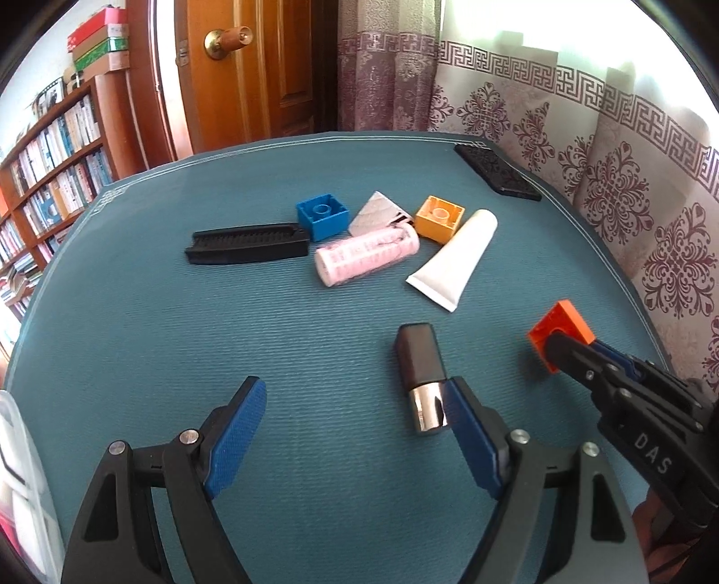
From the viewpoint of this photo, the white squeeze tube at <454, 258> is eighteen centimetres away.
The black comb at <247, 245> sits nineteen centimetres from the camera.
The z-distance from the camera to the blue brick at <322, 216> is twenty centimetres.
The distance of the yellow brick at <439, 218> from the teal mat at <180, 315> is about twenty-one centimetres.
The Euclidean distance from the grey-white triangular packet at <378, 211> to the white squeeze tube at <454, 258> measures seven centimetres.
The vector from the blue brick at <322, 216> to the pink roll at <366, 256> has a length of six centimetres.
